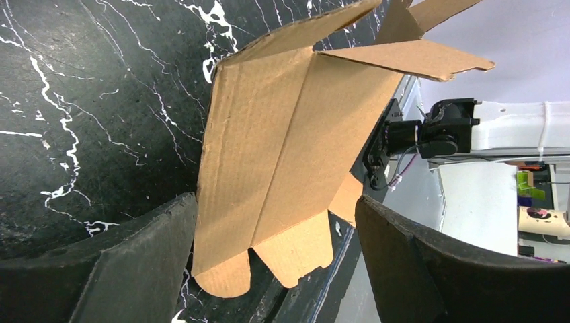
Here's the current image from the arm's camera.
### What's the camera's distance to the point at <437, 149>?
19 inches

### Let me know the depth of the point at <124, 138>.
8 inches

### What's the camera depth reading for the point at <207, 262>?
9 inches

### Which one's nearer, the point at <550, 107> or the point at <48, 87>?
the point at <48, 87>

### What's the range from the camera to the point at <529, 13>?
22 inches

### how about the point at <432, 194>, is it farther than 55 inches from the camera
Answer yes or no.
no

